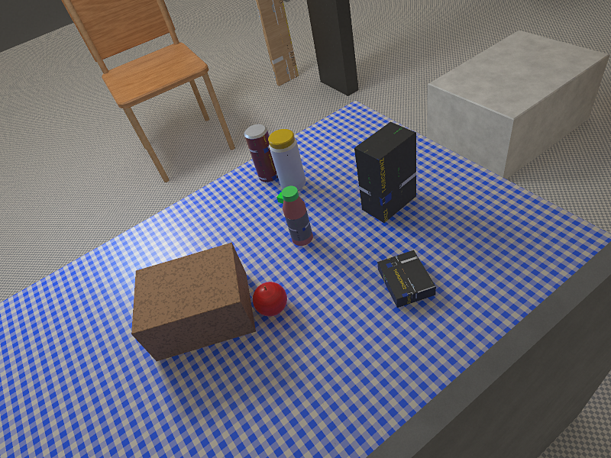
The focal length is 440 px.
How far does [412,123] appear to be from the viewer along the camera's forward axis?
219.5cm

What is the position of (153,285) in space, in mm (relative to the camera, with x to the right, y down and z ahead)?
(-265, 98, 765)

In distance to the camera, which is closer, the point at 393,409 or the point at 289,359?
the point at 393,409

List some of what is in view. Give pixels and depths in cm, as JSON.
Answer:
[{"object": "box", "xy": [386, 171], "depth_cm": 80.9}, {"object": "can", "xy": [261, 152], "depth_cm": 98.3}, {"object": "bottle", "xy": [296, 217], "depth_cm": 83.4}]

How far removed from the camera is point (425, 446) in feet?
1.053

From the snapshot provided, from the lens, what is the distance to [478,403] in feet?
1.139

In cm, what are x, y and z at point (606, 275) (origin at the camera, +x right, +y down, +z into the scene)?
(26.1, 4.0, 38.1)

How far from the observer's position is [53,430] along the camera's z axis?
719 mm

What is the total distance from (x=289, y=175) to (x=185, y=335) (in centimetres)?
41.1

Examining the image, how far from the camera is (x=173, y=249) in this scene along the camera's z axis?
3.128 feet

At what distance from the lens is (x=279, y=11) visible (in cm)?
243.9

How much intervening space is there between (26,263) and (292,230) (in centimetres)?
170.2

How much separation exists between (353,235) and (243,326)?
0.943 ft

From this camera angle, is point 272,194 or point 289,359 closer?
point 289,359

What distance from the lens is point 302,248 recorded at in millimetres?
888

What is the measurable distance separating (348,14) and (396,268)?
1.811 meters

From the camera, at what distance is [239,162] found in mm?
2239

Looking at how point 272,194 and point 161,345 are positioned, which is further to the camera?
point 272,194
